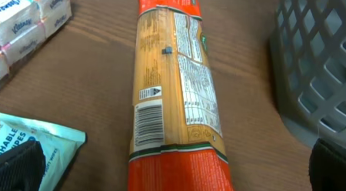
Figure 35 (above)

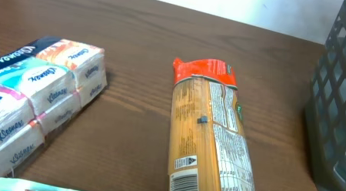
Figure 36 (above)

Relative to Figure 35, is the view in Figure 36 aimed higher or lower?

higher

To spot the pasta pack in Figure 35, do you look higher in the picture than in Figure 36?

yes

